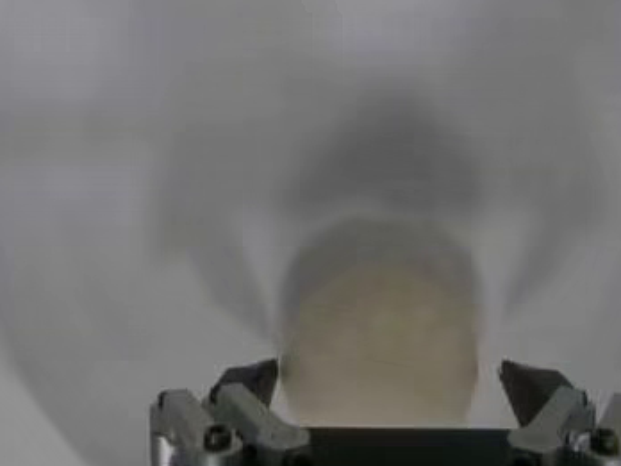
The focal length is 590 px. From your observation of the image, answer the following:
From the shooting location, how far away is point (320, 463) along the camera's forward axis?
149mm

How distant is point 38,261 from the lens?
23.5 centimetres

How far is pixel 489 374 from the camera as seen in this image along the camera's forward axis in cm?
26.4

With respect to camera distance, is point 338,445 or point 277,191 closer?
point 338,445

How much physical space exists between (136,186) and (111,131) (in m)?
0.02

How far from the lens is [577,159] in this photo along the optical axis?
24.9 centimetres

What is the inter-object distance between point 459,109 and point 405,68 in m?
0.03

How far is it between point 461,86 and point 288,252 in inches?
4.02

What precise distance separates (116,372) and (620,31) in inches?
10.05

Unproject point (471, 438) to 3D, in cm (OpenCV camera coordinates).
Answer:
(4.4, 5.6, 15.6)

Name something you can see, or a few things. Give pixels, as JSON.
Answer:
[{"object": "bun", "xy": [375, 322]}]

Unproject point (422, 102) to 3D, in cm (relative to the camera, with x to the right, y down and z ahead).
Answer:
(4.7, -5.5, 24.3)

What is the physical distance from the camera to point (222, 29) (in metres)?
0.24

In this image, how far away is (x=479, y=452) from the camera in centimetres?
15.0

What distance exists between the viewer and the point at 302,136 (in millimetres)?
242

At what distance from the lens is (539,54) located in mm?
244
